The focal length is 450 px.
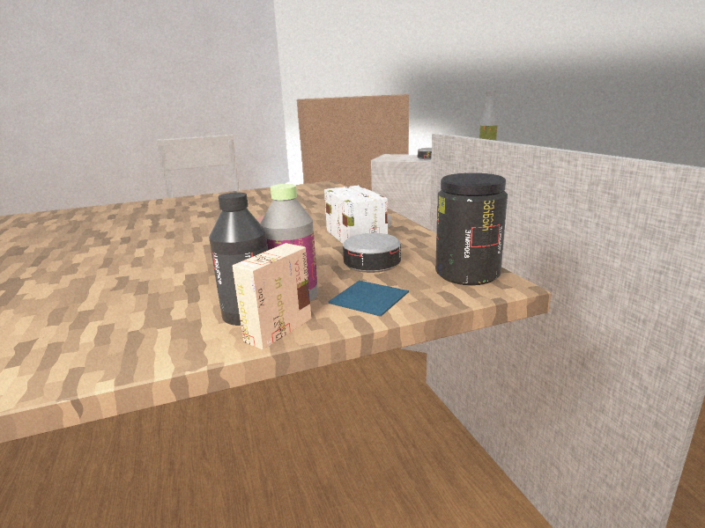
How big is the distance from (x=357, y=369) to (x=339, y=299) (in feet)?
4.352

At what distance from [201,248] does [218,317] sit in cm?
27.7

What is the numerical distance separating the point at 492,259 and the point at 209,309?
356 millimetres

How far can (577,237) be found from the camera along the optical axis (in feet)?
2.988

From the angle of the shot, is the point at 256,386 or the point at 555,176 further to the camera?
the point at 256,386

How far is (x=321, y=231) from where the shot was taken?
82.7cm

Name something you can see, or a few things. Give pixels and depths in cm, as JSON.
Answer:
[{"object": "can", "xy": [372, 253], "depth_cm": 61.6}, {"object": "tile", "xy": [368, 297], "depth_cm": 54.8}, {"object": "jar", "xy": [471, 228], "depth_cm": 54.4}, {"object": "box", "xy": [272, 294], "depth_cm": 44.7}]

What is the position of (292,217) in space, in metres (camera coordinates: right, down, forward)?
(-0.069, -0.053, 0.513)

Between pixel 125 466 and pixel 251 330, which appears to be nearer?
pixel 251 330

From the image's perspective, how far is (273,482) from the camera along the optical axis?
1.300 meters

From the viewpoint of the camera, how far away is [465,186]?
0.532 meters

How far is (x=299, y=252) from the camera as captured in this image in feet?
1.541

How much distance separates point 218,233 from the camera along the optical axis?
470 mm

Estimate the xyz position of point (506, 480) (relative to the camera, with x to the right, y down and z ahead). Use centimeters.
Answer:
(44.0, 61.9, 127.6)

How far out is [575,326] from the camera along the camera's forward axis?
0.956 m

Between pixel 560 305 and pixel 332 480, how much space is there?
2.653ft

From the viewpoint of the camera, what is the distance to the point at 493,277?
575 millimetres

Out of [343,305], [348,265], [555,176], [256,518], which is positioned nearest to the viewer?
[343,305]
